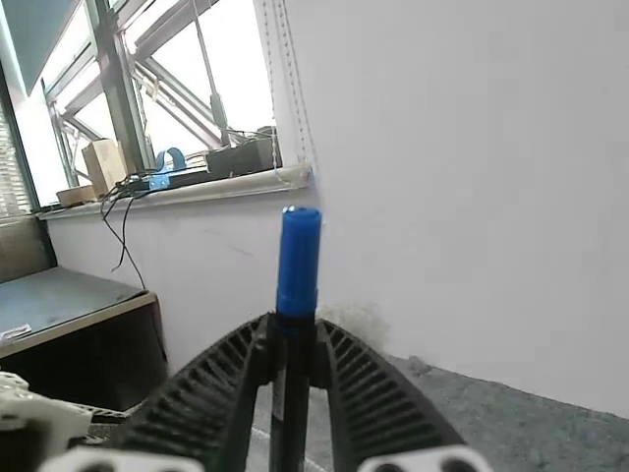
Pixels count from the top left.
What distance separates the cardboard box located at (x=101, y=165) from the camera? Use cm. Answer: 144.7cm
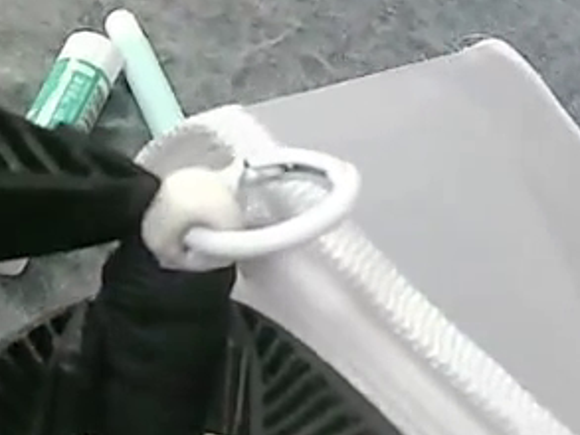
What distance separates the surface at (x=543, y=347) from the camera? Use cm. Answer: 28.0cm
